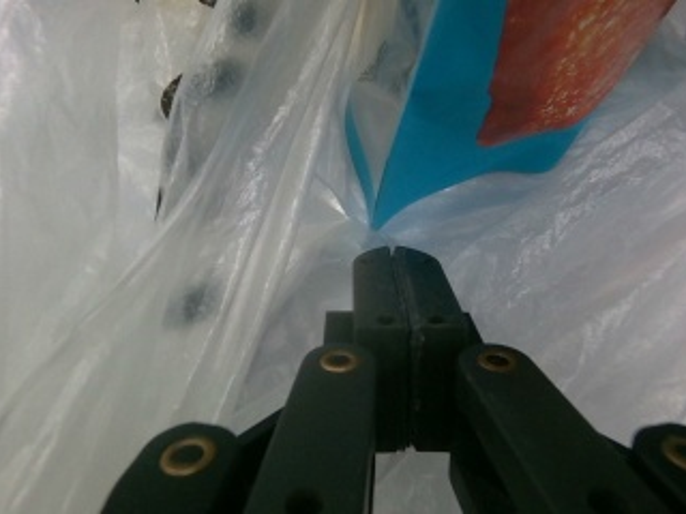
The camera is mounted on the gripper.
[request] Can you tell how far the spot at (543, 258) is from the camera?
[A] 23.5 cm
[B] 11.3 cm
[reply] [B]
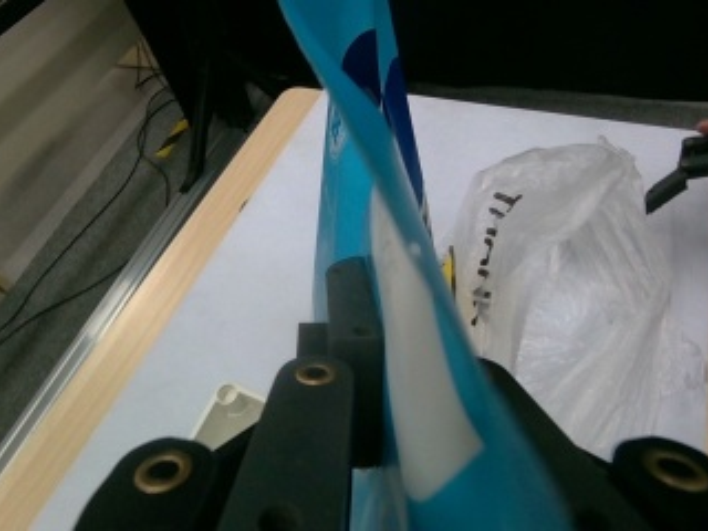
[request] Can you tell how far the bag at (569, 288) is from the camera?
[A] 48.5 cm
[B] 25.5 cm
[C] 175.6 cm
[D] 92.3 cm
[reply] [A]
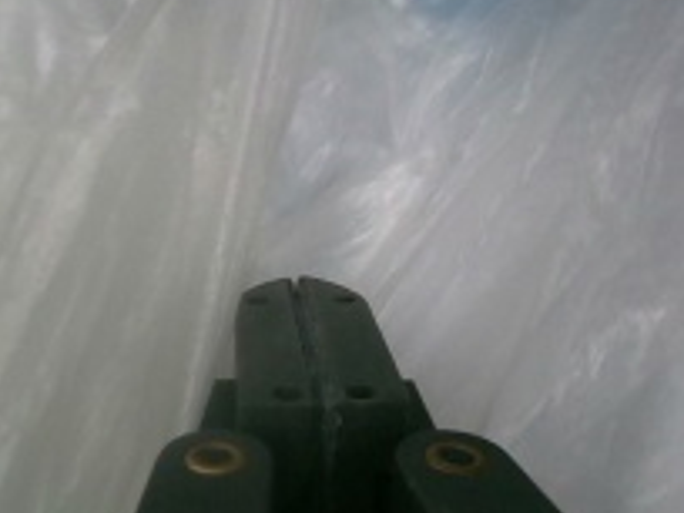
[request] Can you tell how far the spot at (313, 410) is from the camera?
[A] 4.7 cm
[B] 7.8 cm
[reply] [B]
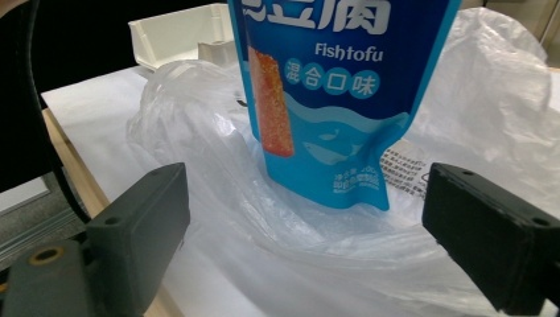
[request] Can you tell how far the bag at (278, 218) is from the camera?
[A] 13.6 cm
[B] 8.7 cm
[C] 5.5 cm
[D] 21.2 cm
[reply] [D]
